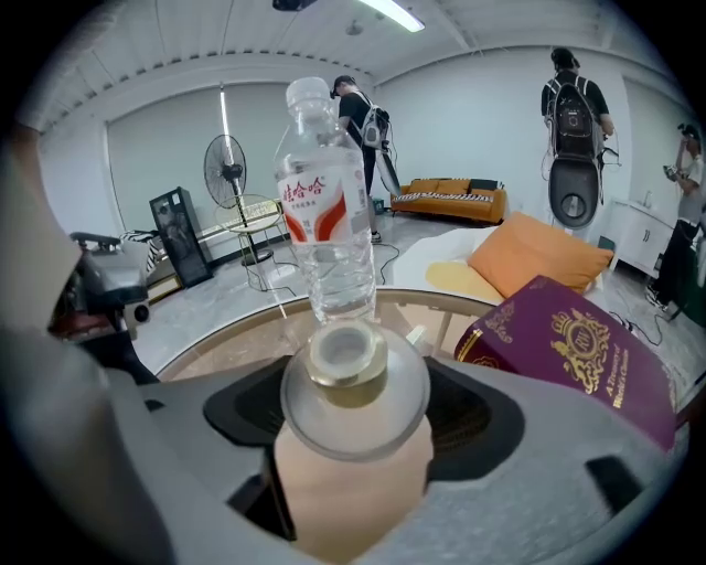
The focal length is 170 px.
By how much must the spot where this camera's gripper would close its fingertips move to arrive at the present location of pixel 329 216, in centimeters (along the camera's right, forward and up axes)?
(-1.0, 0.1, 9.6)

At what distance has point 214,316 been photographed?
103.0 cm

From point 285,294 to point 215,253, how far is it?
1697 mm

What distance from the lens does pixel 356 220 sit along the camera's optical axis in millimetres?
116

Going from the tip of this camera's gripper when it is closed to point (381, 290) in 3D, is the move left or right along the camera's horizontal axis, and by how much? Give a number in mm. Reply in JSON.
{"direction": "right", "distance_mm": 47}

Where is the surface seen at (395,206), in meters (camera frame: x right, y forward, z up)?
(0.711, 2.741, 1.289)

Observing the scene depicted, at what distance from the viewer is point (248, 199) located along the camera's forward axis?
215.4 cm

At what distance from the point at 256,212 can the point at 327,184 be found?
2880 millimetres

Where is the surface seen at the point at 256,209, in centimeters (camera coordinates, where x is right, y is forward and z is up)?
(-155.0, 228.7, 112.3)

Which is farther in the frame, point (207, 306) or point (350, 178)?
point (207, 306)

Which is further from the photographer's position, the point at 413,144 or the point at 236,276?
the point at 413,144

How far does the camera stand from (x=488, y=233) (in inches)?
30.25

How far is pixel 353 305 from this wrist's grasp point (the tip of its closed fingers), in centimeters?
5.1

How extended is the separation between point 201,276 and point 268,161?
1.94 metres

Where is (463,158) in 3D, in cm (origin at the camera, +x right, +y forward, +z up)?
(172.3, 200.5, 193.1)

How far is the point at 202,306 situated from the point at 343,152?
1748mm

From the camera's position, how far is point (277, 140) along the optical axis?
2.03 m

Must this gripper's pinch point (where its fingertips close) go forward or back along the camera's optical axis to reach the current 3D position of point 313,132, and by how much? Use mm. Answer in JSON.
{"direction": "back", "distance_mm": 19}

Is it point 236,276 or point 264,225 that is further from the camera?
point 236,276

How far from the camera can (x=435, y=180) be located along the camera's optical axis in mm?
2441

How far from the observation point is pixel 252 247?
75.06 inches

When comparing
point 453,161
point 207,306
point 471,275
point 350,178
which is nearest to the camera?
point 350,178

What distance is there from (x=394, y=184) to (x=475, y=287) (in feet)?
4.22

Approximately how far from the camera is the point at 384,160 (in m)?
1.34

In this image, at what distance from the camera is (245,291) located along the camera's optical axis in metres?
1.28

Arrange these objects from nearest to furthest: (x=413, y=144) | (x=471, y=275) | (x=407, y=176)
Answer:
(x=471, y=275)
(x=413, y=144)
(x=407, y=176)

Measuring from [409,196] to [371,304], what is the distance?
286.9 cm
